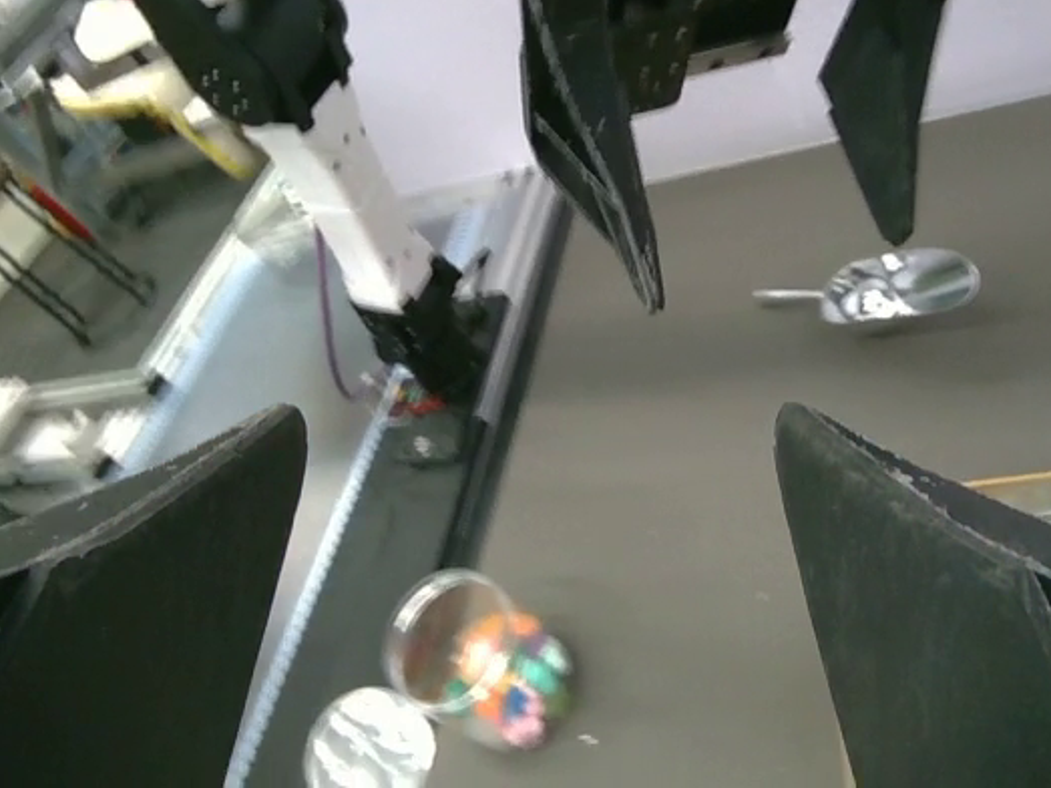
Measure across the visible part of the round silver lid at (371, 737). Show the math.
Real size ≈ 9.2 cm
Edge pixels: (308, 737), (435, 737)
Size in the image = 435 − 308 = 127 px
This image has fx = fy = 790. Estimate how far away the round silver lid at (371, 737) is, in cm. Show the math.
Depth = focal length × real size ÷ size in the image = 790 × 9.2 ÷ 127 = 57.2 cm
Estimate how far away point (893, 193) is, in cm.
27.1
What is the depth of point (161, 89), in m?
1.740
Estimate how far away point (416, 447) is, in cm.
72.3
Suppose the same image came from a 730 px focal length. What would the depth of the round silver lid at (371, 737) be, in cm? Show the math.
Depth = focal length × real size ÷ size in the image = 730 × 9.2 ÷ 127 = 52.9 cm
